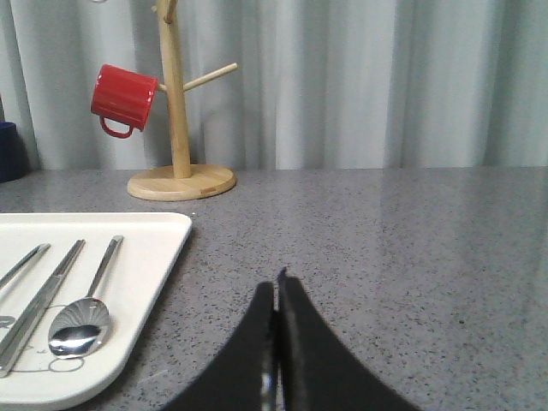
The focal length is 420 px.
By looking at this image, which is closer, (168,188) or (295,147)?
(168,188)

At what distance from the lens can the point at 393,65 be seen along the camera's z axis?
24.71 inches

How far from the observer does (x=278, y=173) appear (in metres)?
0.657

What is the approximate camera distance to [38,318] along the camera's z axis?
302mm

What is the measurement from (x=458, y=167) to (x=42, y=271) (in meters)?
0.597

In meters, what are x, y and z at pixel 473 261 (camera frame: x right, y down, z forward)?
(0.181, 0.059, 0.381)

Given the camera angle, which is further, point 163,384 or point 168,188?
point 168,188

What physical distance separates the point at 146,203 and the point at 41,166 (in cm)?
27.7

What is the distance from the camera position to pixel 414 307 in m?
0.312

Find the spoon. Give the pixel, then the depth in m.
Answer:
(82, 314), 0.289 m

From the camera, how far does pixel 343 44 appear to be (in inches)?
24.87

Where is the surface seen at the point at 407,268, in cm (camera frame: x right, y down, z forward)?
(11.8, 6.3, 36.9)

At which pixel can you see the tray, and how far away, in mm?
(150, 258), 390 mm

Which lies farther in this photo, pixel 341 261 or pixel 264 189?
pixel 264 189

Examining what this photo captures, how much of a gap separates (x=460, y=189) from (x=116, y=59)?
20.85 inches

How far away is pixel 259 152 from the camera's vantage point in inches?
27.13

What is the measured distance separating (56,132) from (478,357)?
662mm

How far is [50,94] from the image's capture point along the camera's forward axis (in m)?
0.662

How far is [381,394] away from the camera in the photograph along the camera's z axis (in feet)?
0.210
